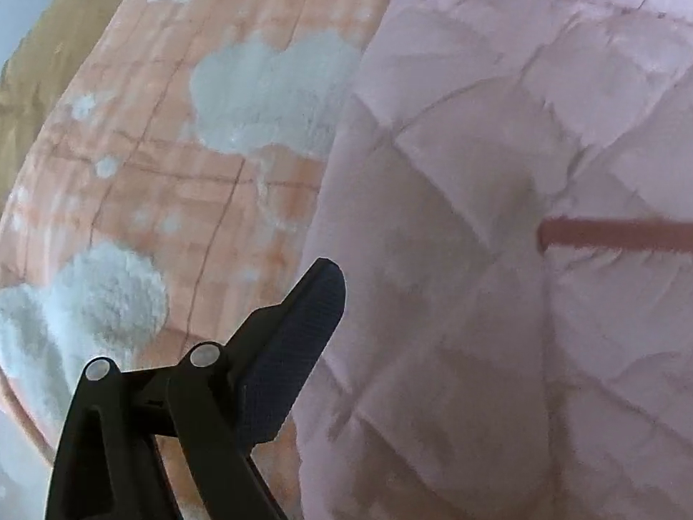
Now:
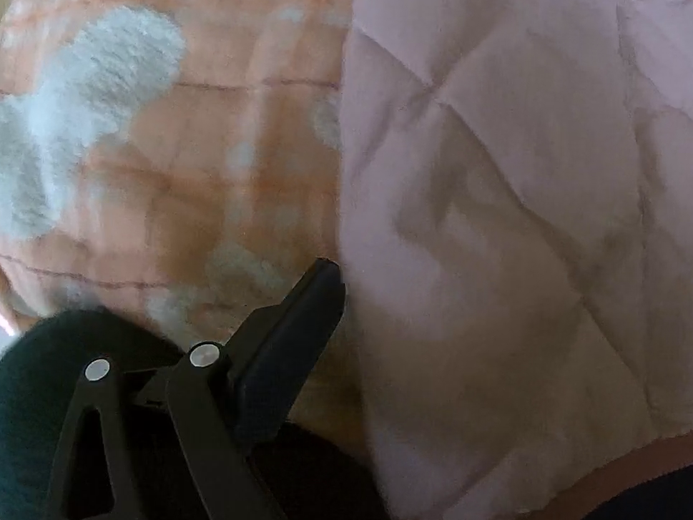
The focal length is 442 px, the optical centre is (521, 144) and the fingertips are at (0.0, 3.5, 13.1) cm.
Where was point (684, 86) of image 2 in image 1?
[604, 359]
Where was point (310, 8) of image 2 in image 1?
[266, 268]
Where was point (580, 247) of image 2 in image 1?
[484, 517]
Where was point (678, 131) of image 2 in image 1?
[593, 405]
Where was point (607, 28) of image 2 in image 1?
[525, 315]
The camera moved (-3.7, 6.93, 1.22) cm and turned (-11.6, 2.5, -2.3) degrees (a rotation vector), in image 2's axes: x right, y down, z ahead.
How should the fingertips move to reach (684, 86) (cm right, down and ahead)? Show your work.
In image 1: (604, 359)
Lens distortion: too large to triangulate
Estimated depth ≈ 14.8 cm
Right of the camera ≈ 5.8 cm
Down from the camera ≈ -2.1 cm
From the fingertips = (right, down, depth) - fingertips = (5.8, -2.1, 14.8) - (0.0, 3.5, 13.1) = (5.8, -5.6, 1.7) cm
Between the fingers? no
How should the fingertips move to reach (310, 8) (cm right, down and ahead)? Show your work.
In image 1: (266, 268)
Lens distortion: too large to triangulate
Estimated depth ≈ 15.4 cm
Right of the camera ≈ -8.3 cm
Down from the camera ≈ -5.3 cm
From the fingertips = (right, down, depth) - fingertips = (-8.3, -5.3, 15.4) - (0.0, 3.5, 13.1) = (-8.3, -8.8, 2.3) cm
Between the fingers? no
